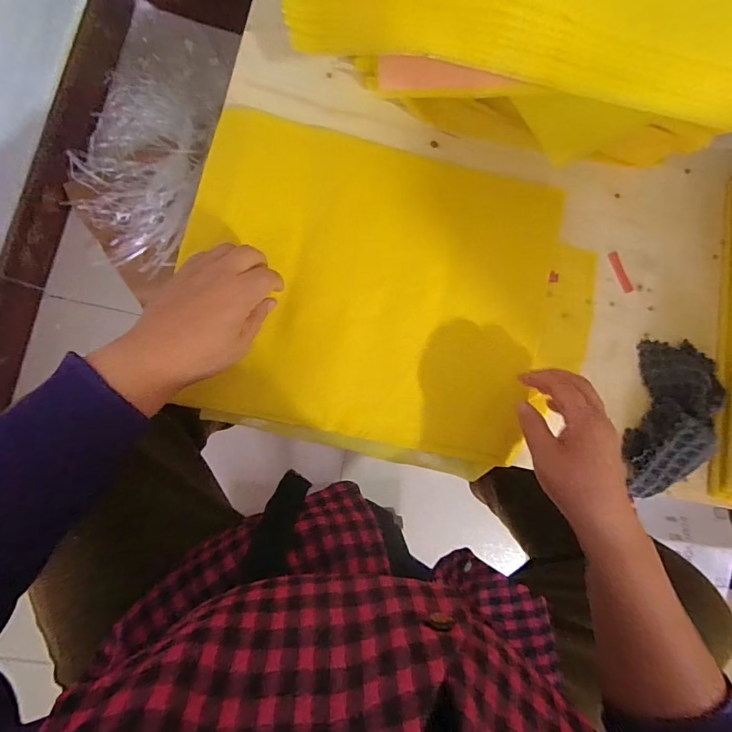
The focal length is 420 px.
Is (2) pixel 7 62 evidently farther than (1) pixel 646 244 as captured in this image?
Yes

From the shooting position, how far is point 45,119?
626 millimetres

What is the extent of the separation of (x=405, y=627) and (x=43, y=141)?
2.754 ft

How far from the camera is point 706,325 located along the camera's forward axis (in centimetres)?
47.7

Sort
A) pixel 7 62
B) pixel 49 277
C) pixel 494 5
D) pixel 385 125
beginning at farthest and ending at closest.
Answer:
pixel 49 277 → pixel 7 62 → pixel 385 125 → pixel 494 5

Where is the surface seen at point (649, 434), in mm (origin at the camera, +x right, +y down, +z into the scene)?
(292, 66, 443)

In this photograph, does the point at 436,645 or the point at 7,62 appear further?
the point at 7,62

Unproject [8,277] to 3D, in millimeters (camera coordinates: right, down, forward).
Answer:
(-566, -146, 642)

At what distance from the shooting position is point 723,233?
0.481 meters

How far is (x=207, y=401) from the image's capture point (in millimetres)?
382

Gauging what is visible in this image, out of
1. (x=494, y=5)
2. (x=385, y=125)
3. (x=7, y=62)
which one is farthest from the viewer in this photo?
(x=7, y=62)

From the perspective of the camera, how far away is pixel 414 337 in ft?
1.352

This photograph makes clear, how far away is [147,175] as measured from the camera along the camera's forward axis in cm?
72.7

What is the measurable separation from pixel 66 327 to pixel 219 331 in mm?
659

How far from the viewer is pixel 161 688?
0.623 ft

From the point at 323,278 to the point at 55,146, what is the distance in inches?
24.30

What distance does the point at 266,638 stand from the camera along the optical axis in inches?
9.03

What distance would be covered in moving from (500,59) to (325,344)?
26.0 cm

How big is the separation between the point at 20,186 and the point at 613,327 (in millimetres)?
851

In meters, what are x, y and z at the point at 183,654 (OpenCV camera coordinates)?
(-0.085, 0.132, 0.207)

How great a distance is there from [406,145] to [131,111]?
627 mm

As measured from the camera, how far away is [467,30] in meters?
0.230

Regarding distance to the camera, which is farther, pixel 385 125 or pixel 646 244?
pixel 646 244
